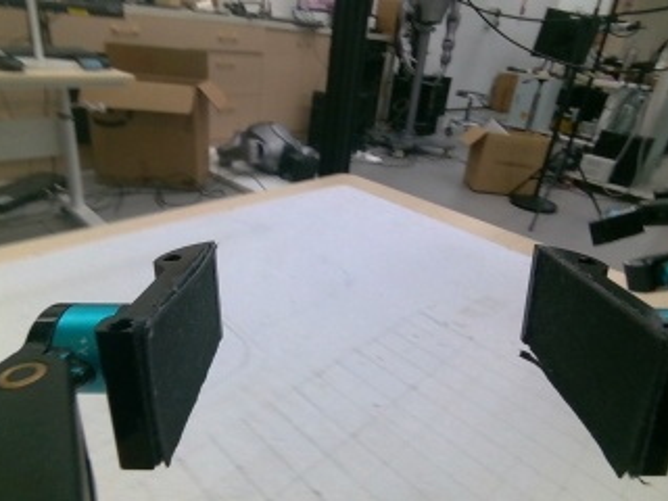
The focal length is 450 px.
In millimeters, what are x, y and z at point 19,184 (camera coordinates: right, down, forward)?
(-1408, -295, 1996)

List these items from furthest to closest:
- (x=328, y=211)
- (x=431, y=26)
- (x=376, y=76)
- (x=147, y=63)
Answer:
(x=376, y=76) > (x=431, y=26) > (x=147, y=63) > (x=328, y=211)

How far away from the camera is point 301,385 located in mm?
283

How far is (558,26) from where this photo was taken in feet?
9.624

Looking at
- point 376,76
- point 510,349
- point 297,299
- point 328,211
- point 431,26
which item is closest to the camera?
point 510,349

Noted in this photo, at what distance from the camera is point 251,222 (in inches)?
19.56

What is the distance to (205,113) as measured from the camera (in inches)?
86.30

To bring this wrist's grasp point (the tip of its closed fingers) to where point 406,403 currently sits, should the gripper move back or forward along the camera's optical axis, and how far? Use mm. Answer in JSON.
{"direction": "forward", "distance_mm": 165}

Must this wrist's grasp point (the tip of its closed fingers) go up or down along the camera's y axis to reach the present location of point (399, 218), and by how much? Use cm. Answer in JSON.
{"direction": "up", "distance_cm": 4.7}

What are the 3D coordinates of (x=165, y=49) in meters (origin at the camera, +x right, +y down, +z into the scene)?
(-0.834, -1.000, 2.226)

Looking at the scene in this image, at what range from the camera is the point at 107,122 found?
2076mm

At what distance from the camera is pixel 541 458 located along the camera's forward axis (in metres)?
0.253

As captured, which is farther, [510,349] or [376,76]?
[376,76]

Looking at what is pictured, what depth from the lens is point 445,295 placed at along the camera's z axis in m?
0.402

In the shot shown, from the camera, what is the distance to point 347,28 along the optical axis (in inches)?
52.40

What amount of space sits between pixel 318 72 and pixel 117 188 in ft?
5.395

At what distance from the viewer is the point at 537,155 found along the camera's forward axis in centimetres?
267.2

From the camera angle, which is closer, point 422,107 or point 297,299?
point 297,299

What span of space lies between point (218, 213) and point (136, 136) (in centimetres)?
185.4

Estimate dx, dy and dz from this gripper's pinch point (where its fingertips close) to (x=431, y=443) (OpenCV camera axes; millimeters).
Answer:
(46, 100, 139)

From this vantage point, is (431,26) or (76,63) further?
(431,26)

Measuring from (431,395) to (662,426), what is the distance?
0.230m

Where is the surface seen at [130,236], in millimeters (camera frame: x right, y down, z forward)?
(-197, -13, 435)

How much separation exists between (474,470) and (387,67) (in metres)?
3.652

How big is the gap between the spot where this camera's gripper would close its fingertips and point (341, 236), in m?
0.376

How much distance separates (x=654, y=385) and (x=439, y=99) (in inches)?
159.22

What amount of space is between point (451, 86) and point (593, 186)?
1.719 metres
